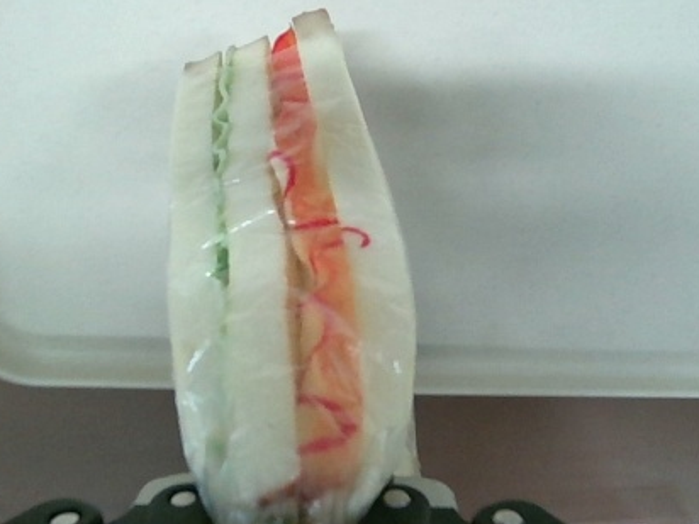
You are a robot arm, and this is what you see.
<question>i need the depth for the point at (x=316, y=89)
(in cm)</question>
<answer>approx. 14.2 cm</answer>
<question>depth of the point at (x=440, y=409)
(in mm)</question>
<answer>approx. 311 mm</answer>
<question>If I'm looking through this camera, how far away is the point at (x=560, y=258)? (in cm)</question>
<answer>approx. 27.7 cm</answer>
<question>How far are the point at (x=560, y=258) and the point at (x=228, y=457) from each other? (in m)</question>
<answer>approx. 0.202 m</answer>
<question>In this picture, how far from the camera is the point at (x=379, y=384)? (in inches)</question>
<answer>approx. 4.6 in</answer>
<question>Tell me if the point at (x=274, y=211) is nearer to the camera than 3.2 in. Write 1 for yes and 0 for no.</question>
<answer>0</answer>
